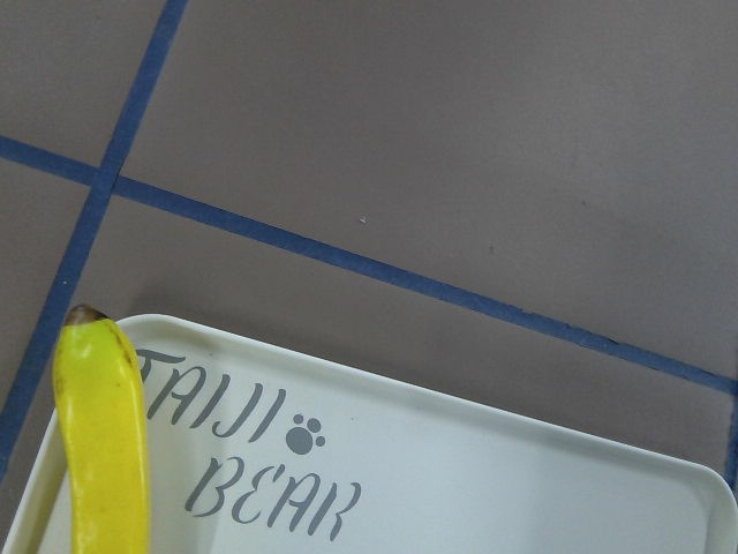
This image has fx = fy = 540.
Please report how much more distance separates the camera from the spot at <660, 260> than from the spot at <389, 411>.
approximately 60 mm
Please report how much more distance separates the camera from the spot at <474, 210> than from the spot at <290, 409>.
approximately 43 mm
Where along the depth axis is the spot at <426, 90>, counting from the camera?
approximately 312 mm
